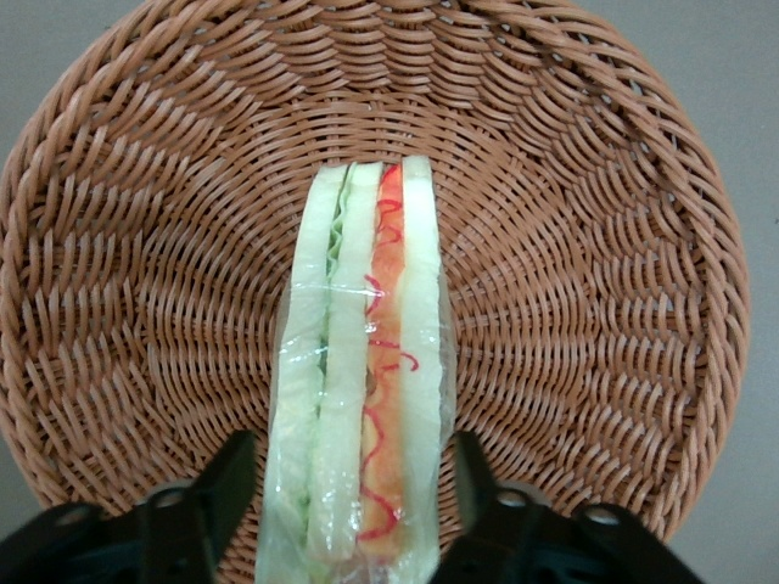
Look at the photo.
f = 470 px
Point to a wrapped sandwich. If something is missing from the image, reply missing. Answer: (366, 352)
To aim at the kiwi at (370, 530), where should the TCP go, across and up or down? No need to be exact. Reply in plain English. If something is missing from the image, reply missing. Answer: missing
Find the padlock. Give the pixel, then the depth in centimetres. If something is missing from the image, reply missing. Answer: missing
